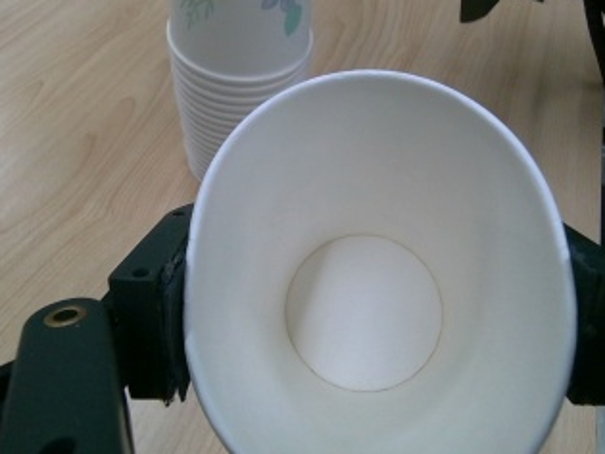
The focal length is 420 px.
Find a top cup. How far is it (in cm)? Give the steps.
Position in the image: (241, 35)
Opposite edges: (171, 35), (308, 35)
Span in pixels = 308 - 171 = 137 px
Physical span: about 6.3 cm
Distance from the camera = focal length * physical span / span in pixels = 420 * 6.3 / 137 = 19.3 cm
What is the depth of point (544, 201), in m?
0.072
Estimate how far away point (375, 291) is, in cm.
12.4
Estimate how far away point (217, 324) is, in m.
0.080
